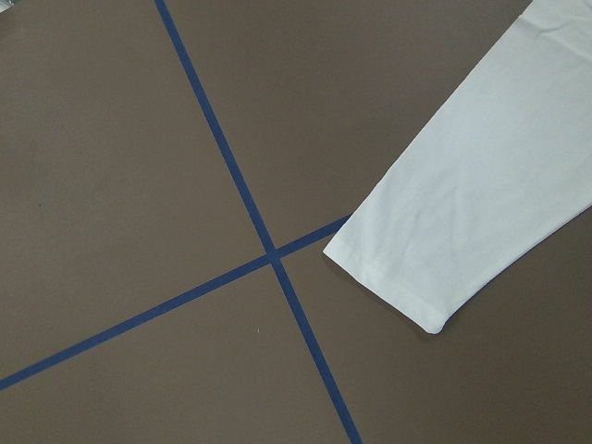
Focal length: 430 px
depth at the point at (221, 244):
0.430 m.
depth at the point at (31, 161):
0.470 m.
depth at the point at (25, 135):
0.475 m.
